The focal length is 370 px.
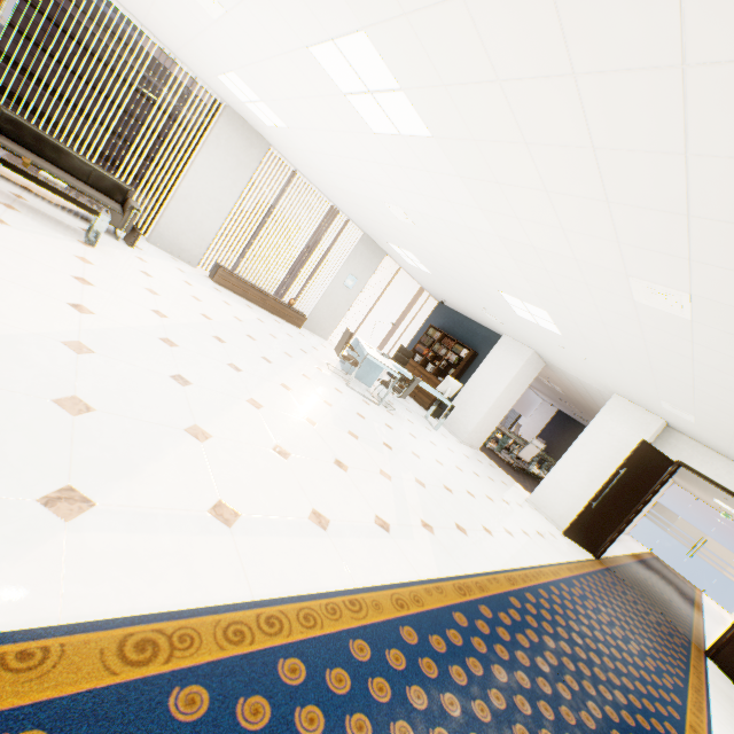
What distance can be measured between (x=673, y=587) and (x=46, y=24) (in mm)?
69473

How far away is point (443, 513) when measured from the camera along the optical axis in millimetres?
4281

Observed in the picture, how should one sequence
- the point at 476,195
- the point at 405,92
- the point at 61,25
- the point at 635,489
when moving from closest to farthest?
the point at 405,92 → the point at 476,195 → the point at 635,489 → the point at 61,25

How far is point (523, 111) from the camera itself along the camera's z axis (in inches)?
92.1

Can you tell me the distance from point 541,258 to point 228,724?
4490 millimetres

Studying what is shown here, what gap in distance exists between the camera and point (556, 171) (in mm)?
2648

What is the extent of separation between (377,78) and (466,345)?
821cm

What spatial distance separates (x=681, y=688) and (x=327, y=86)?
7541mm

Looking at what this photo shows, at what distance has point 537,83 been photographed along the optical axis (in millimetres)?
2082

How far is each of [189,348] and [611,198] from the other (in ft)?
12.9

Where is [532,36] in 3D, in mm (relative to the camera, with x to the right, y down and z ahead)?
(835, -1667, 1849)

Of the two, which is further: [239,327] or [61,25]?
[61,25]

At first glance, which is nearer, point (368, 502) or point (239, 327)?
point (368, 502)

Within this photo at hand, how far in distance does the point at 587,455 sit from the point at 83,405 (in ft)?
28.3

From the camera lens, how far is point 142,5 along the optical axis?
197 inches

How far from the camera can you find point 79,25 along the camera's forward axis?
41875 millimetres

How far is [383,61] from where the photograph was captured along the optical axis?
2.78 m

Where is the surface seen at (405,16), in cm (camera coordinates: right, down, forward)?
(24, -216, 226)

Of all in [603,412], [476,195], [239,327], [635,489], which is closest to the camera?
[476,195]

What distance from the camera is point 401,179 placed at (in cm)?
468

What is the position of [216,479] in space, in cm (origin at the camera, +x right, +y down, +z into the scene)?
(-95, 71, 231)

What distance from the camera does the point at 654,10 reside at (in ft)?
4.72
